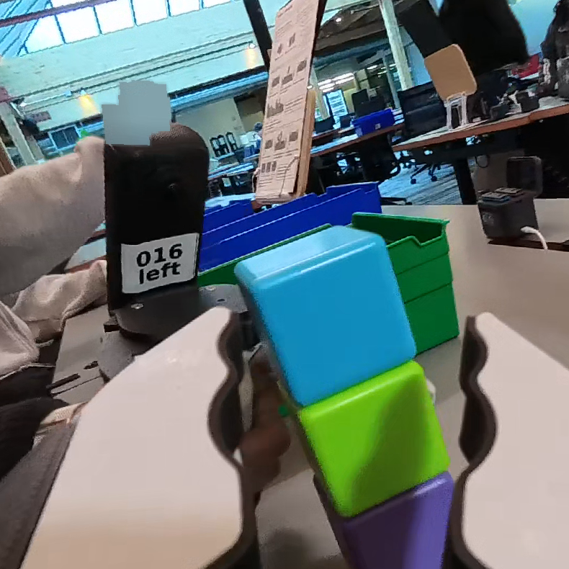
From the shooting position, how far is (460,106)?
2912 mm

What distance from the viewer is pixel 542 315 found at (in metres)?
0.476

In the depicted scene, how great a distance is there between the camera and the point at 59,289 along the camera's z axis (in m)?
1.388

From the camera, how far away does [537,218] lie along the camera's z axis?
0.712 metres

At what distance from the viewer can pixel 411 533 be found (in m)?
0.172

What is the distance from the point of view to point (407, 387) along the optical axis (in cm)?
16.2
